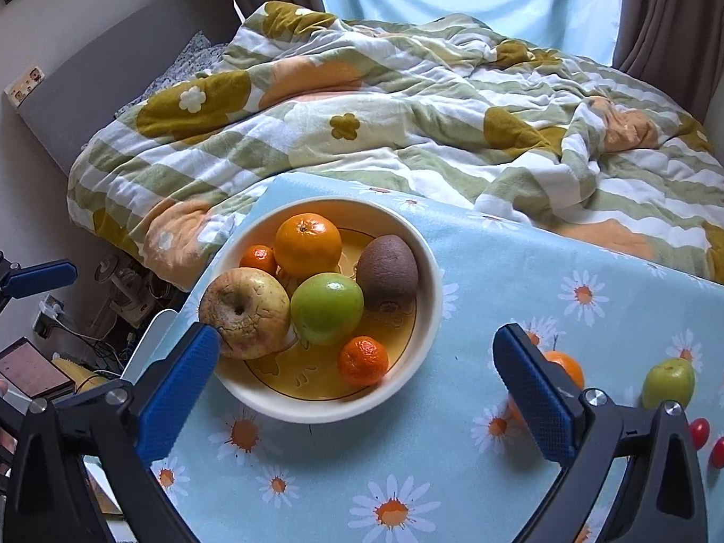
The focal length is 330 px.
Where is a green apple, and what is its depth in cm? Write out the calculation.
Location: (328, 309)
Edge pixels: (290, 309), (364, 309)
Size in pixels = 364 - 290 = 74 px
Real size ~ 5.4 cm
Distance from the camera = focal length * real size / size in pixels = 330 * 5.4 / 74 = 24.1 cm
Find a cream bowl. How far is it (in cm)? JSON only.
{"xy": [427, 329], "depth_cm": 21.9}
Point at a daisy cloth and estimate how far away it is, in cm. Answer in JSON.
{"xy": [592, 297], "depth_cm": 23.6}
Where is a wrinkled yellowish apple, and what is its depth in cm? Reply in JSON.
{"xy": [245, 320], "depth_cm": 21.7}
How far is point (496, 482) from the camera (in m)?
0.170
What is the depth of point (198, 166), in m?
0.701
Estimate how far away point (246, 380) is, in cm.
23.0
